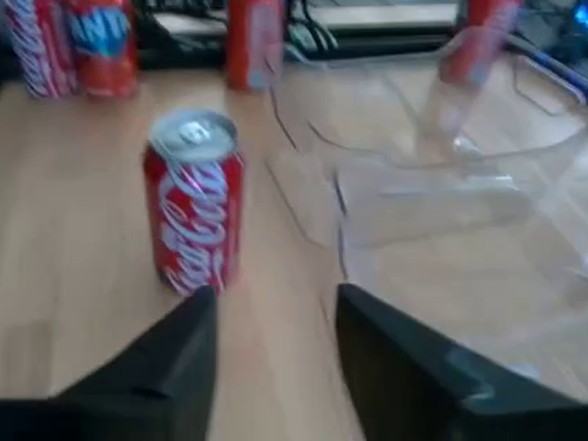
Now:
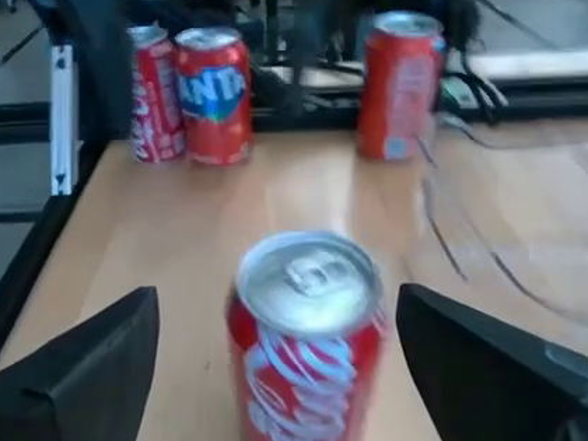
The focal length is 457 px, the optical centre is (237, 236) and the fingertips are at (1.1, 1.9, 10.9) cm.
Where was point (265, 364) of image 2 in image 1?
[171, 186]
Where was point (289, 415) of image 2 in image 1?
[189, 226]
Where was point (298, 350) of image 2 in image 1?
[192, 173]
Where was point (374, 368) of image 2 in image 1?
[239, 188]
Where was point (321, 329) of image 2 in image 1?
[205, 158]
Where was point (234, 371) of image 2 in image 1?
[149, 202]
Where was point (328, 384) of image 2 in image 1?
[212, 195]
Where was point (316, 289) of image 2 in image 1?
[199, 139]
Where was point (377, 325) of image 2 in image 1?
[238, 158]
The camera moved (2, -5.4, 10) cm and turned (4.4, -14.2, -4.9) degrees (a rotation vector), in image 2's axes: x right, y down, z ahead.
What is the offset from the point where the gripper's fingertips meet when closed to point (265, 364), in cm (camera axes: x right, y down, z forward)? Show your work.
In image 1: (171, 186)
Lens distortion: small
With the camera's turn undone = (171, 186) rotated by (-4.4, 14.2, 4.9) degrees = (288, 221)
Shift in y = 221 − 364 = -143 px
Pixels from centre = 221 − 236 = -15 px
Depth = (focal length × move down − pixels from centre × move ahead) ÷ shift = (457 × (-5.4) − (-15) × 10) ÷ (-143) = (-2467.8 − (-150)) ÷ (-143) = -2317.8 ÷ (-143) = 16.2 cm
Right of the camera = (x − centre x) × depth ÷ focal length = (265 − 237) × 16.2 ÷ 457 = 1.0 cm
Down from the camera = (y − centre y) × depth ÷ focal length = (364 − 236) × 16.2 ÷ 457 = 4.5 cm
From the fingertips = (right, down, depth) − fingertips = (1.0, 4.5, 16.2) − (1.1, 1.9, 10.9) = (-0.1, 2.6, 5.3) cm
Is that point where the fingertips would close? no
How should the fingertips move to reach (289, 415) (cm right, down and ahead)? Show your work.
In image 1: (189, 226)
Lens distortion: small
With the camera's turn undone = (189, 226) rotated by (-4.4, 14.2, 4.9) degrees = (302, 262)
Shift in y = 262 − 415 = -153 px
Pixels from centre = 262 − 236 = 26 px
Depth = (focal length × move down − pixels from centre × move ahead) ÷ shift = (457 × (-5.4) − 26 × 10) ÷ (-153) = (-2467.8 − 260) ÷ (-153) = -2727.8 ÷ (-153) = 17.8 cm
Right of the camera = (x − centre x) × depth ÷ focal length = (289 − 237) × 17.8 ÷ 457 = 2.0 cm
Down from the camera = (y − centre y) × depth ÷ focal length = (415 − 236) × 17.8 ÷ 457 = 7.0 cm
From the fingertips = (right, down, depth) − fingertips = (2.0, 7.0, 17.8) − (1.1, 1.9, 10.9) = (0.9, 5.1, 6.9) cm
Is that point where the fingertips would close? no
